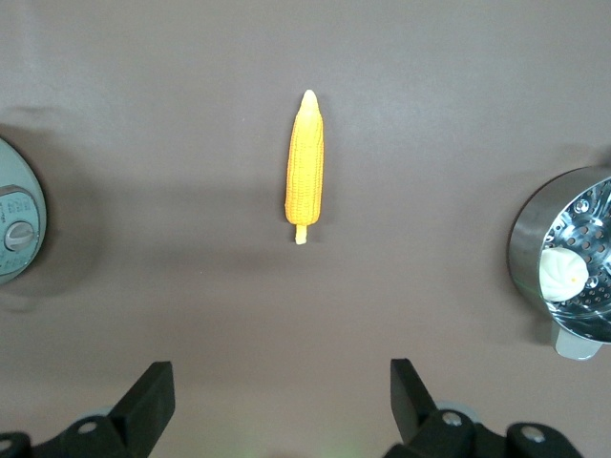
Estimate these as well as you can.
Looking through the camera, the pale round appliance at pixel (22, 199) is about 18.8 inches away.
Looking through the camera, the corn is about 19.1 inches away.
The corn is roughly 1.8 inches across.
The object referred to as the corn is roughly 8.2 inches long.
